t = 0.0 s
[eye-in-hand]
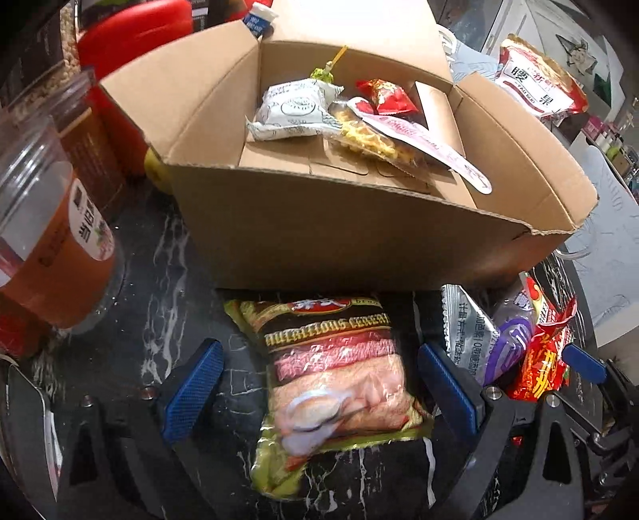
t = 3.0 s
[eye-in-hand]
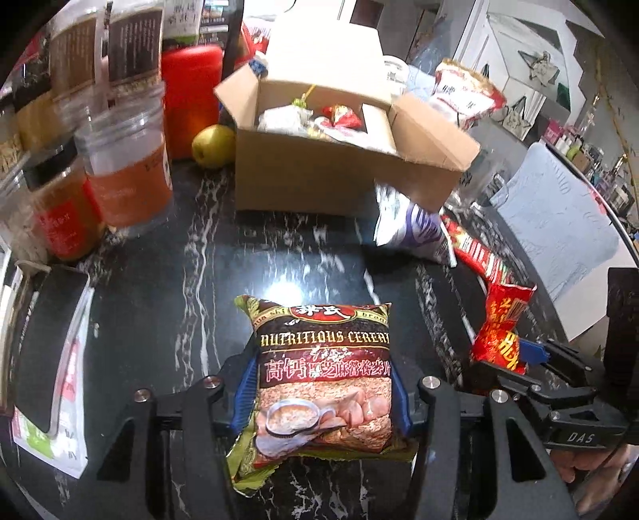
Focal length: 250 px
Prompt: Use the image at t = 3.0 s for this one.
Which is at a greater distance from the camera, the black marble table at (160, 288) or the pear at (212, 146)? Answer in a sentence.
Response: The pear is further away.

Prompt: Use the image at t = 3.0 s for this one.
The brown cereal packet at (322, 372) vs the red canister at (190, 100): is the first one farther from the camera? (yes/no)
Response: No

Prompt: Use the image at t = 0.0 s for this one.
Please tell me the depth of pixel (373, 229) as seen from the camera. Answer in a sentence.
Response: The depth is 8.3 centimeters.

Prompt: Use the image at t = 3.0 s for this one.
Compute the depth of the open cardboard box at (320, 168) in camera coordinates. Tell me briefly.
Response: About 19.8 centimeters from the camera.

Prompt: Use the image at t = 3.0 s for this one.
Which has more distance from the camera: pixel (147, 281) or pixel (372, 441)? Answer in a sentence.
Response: Pixel (147, 281) lies farther out.

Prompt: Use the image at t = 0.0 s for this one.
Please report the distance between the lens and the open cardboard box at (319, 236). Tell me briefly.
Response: Somewhere near 8.8 centimeters.

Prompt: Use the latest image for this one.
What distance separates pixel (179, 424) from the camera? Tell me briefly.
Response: Somewhere near 6.2 centimeters.

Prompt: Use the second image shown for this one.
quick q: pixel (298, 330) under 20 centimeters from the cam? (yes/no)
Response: Yes

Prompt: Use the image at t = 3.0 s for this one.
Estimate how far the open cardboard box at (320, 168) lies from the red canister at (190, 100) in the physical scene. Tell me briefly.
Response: Best guess: 18.6 centimeters.

